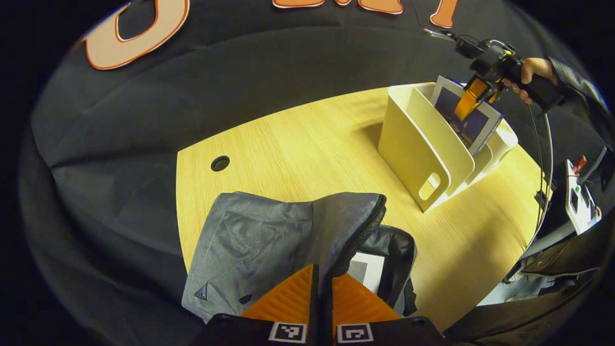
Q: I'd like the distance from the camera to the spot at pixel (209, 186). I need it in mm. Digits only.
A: 497
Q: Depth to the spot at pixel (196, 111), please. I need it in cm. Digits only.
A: 50.6
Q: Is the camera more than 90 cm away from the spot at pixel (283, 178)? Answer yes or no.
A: No.
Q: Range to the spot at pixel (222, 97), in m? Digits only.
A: 0.508
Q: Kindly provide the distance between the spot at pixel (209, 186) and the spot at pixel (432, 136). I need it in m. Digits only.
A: 0.573
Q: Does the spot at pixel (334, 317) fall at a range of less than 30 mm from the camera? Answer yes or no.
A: No.
